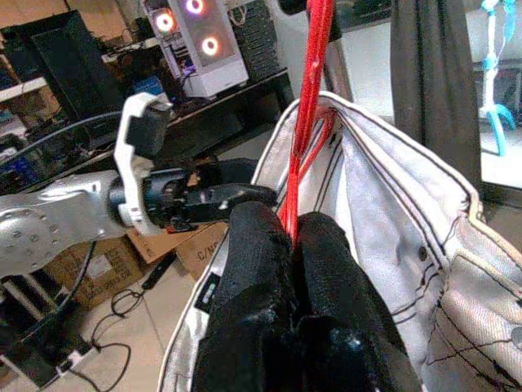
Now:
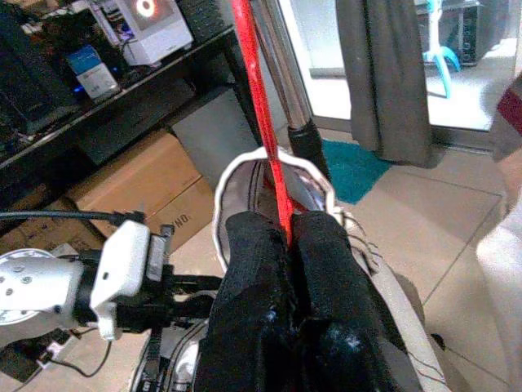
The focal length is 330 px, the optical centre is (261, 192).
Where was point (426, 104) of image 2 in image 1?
[478, 159]
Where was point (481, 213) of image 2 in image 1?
out of view
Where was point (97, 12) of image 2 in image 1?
[166, 49]
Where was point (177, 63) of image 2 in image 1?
[231, 98]
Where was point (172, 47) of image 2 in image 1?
[228, 84]
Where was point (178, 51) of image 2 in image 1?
[233, 88]
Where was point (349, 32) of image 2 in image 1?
[402, 82]
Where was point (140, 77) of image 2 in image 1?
[196, 108]
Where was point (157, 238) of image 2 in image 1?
moved
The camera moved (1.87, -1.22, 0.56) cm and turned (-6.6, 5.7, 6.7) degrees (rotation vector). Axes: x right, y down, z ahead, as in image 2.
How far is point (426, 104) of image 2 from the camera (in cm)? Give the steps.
Match in image 1: (478, 159)
Lens distortion: small
Corrected for the turn = (478, 159) rotated by (6.6, -5.7, -6.7) degrees = (431, 101)
Parallax in x = 431 - 426 = 5 px, too small to triangulate
Depth by eye ≈ 104.0 cm
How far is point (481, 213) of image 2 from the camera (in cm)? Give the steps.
Match in image 1: out of view, so can't triangulate
Depth by eye ≈ 99.8 cm
